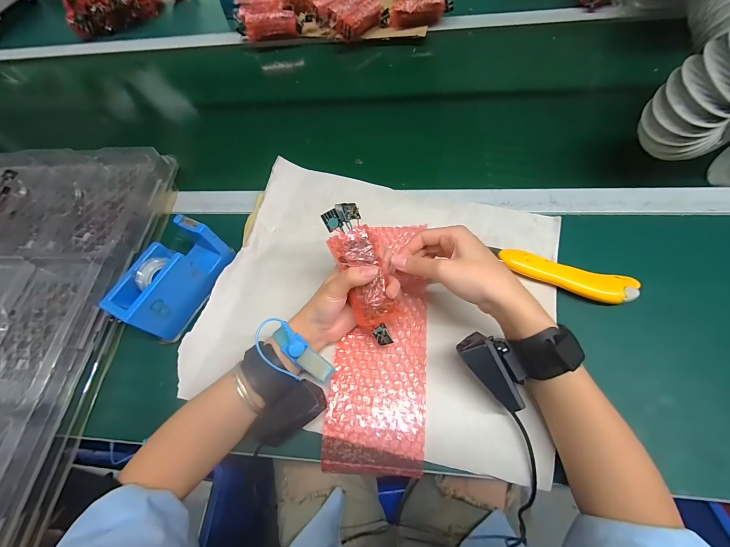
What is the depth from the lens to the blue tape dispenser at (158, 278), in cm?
36.7
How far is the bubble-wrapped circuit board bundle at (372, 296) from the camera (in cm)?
30.5
